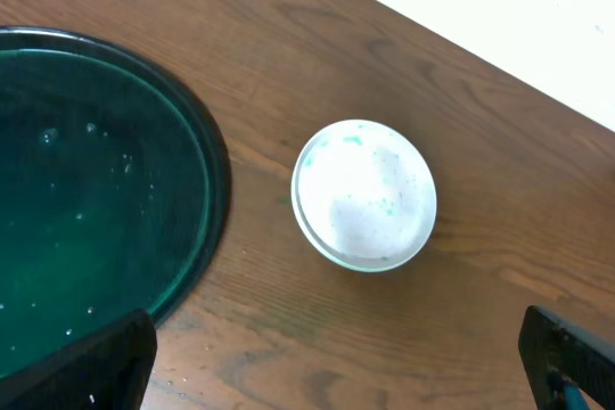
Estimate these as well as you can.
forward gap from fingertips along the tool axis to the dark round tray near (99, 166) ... 29.0 cm
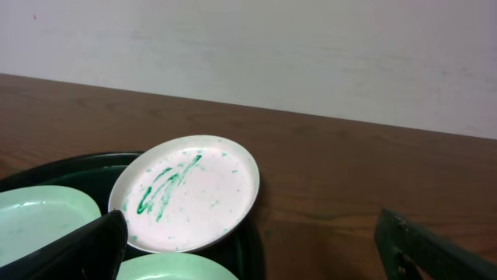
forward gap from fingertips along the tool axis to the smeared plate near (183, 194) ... 19.0 cm
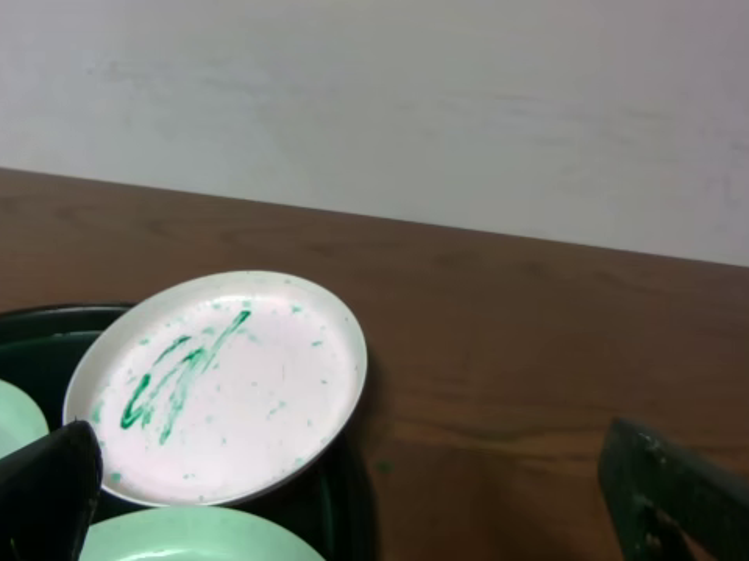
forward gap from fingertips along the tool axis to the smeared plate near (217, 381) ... 19.7 cm
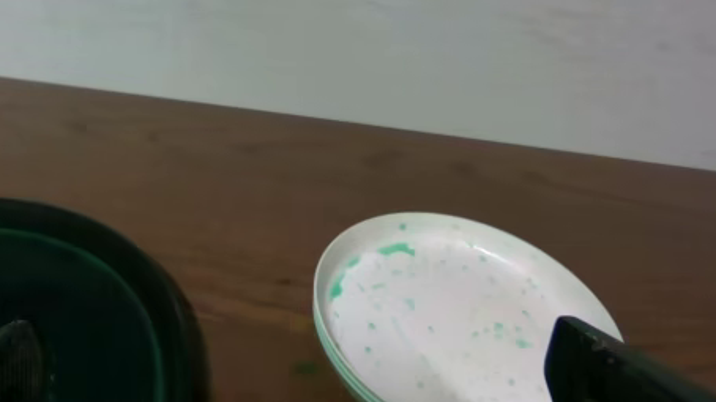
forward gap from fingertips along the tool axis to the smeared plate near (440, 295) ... 21.0 cm
